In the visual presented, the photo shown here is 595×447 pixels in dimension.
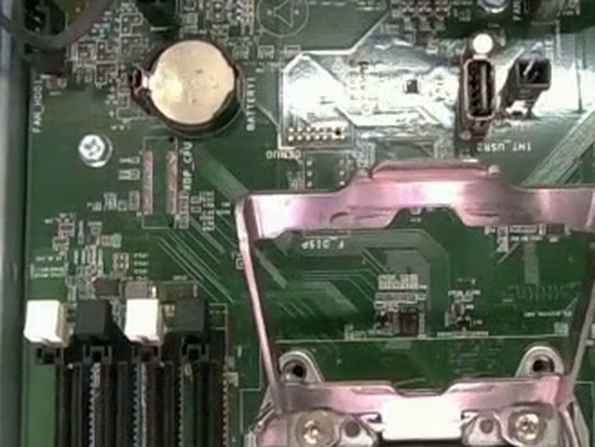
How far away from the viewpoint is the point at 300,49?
0.175 metres

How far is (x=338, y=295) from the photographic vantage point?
6.49 inches

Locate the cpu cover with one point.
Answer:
(285, 209)

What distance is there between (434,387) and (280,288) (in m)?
0.042

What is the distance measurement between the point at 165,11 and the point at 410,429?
0.110 m

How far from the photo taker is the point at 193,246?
0.171 meters

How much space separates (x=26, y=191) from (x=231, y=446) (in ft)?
0.251

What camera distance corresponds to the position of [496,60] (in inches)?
6.63

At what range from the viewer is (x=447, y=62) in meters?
0.170

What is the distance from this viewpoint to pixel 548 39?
168 mm

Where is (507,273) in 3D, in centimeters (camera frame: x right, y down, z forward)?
(4.8, 1.1, 16.1)

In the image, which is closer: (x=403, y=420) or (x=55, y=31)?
(x=403, y=420)

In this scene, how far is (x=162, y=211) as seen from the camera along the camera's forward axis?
6.79 inches

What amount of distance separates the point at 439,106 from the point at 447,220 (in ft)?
0.089

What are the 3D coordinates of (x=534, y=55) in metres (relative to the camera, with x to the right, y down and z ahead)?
(0.056, -0.040, 0.167)

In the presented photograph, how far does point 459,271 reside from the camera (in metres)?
0.162

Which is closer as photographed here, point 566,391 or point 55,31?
point 566,391
